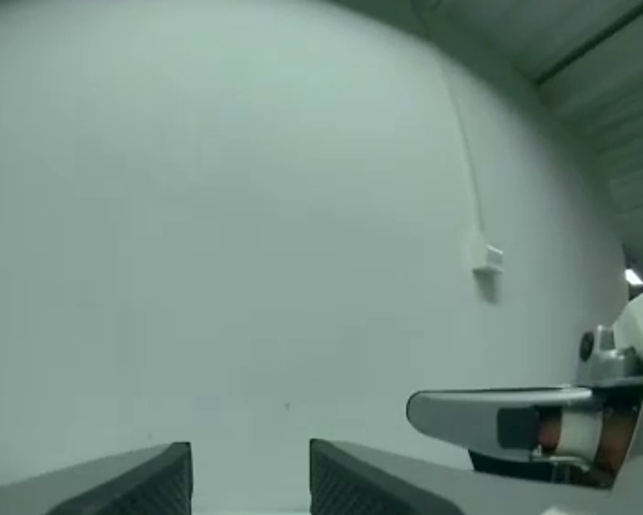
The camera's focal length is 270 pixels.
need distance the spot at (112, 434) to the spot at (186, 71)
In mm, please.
774 mm
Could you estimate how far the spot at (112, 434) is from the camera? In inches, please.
12.2 in
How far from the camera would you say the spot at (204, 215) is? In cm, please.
47.4 cm
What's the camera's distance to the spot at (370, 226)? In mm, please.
611 mm
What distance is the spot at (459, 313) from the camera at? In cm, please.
66.3 cm
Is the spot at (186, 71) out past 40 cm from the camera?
yes
